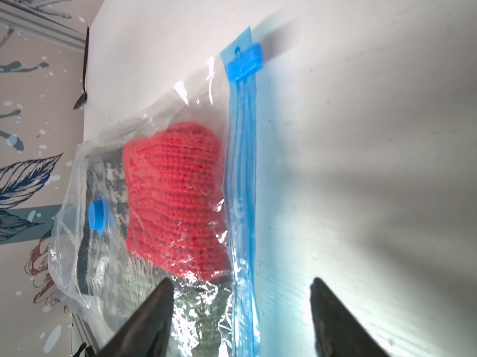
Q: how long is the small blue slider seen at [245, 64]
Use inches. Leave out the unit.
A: 1.0
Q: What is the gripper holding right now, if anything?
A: Nothing, it seems.
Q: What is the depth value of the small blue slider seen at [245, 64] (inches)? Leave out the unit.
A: 5.2
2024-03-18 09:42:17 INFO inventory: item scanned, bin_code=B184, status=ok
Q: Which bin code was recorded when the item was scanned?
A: The recorded bin code was B184.
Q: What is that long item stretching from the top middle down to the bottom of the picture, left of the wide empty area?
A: It is the blue zip closure of a clear plastic bag.
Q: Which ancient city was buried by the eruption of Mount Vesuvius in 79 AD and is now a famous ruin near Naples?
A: The city was Pompeii.
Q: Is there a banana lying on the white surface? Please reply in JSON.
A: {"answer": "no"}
